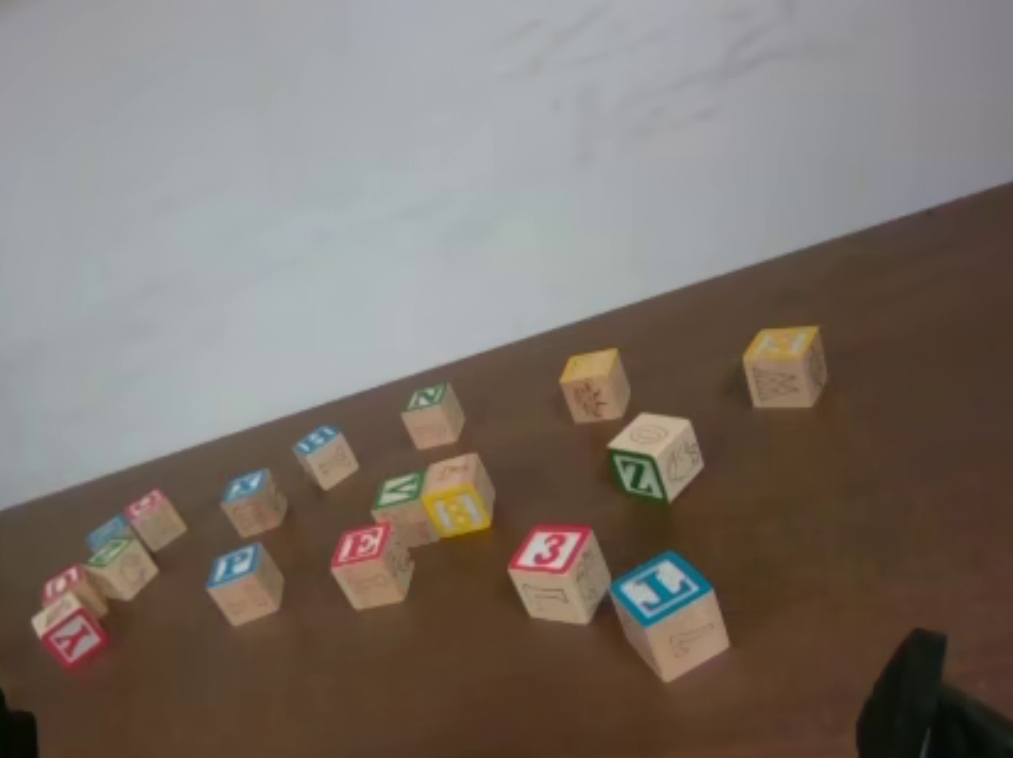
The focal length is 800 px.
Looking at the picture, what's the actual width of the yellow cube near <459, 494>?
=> 38 millimeters
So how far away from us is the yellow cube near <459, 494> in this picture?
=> 428 millimeters
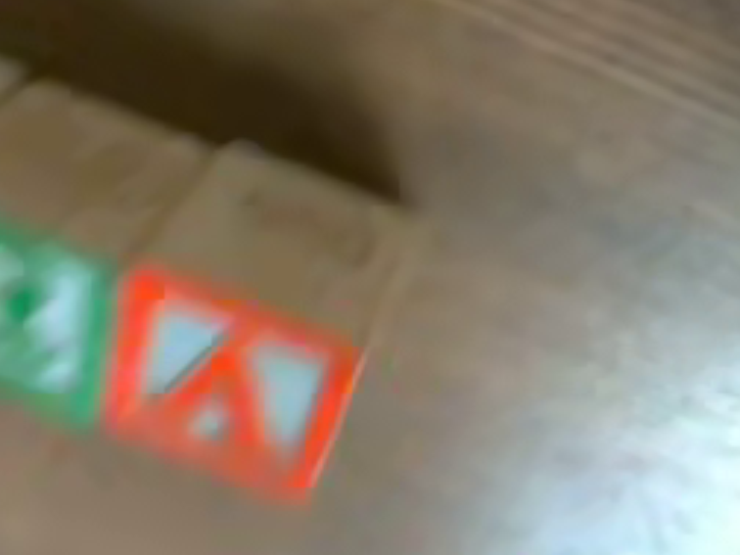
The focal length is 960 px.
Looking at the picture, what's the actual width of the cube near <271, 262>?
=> 29 millimeters
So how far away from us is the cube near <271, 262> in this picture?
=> 120 millimeters
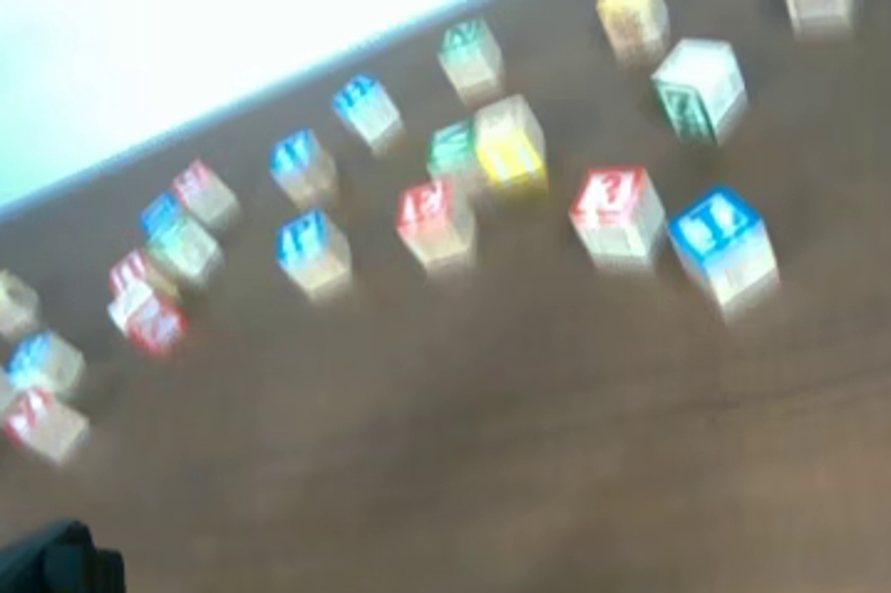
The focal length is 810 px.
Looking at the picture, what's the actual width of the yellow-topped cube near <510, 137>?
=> 37 millimeters
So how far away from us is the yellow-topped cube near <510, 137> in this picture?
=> 440 millimeters
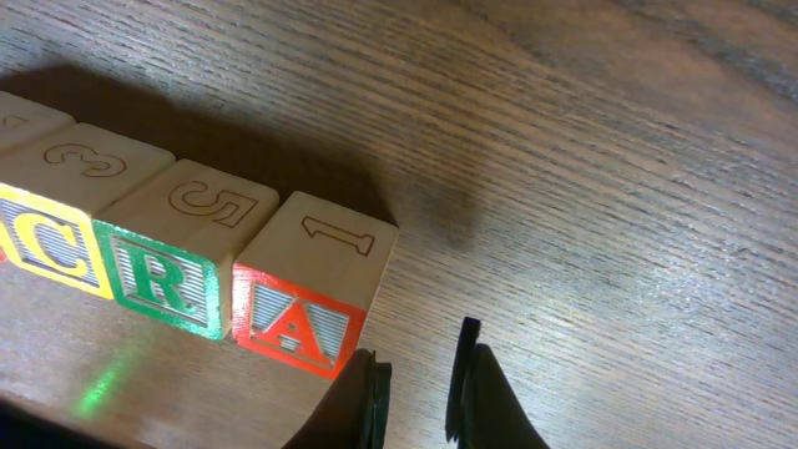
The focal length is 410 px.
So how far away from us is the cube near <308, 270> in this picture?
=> 88 millimeters
